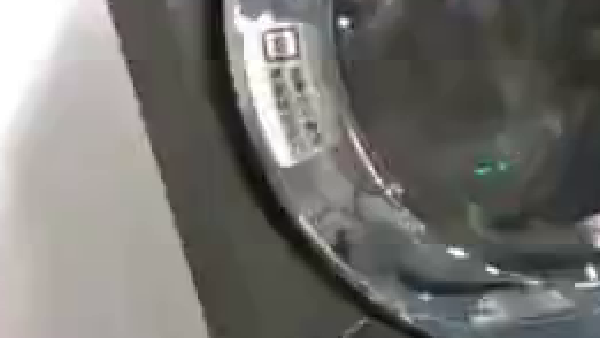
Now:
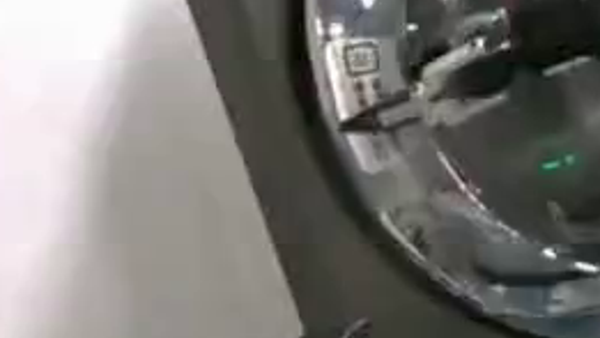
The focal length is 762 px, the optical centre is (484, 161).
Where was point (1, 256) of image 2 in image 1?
out of view
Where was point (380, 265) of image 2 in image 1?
[293, 266]
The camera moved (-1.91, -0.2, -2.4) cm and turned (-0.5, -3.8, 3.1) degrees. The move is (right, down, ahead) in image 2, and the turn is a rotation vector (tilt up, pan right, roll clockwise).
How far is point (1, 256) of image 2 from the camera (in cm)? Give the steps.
In image 1: out of view, so can't triangulate
Depth by eye ≈ 120.1 cm
